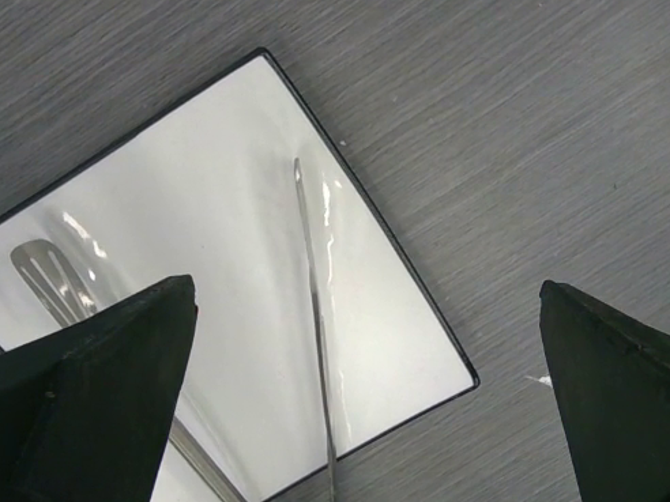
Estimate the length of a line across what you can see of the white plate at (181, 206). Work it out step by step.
True size ≈ 21.2 cm
Edges: (97, 159), (303, 476)
Size in the image = sqrt((303 - 97)^2 + (476 - 159)^2) = 378 px
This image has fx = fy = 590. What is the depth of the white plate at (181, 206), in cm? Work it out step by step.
Depth = focal length * true size / size in the image = 590 * 21.2 / 378 = 33.1 cm
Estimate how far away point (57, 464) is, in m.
0.086
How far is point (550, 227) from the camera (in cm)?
33.9
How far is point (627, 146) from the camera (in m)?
0.332
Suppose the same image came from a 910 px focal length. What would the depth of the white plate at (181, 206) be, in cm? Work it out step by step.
Depth = focal length * true size / size in the image = 910 * 21.2 / 378 = 51.0 cm
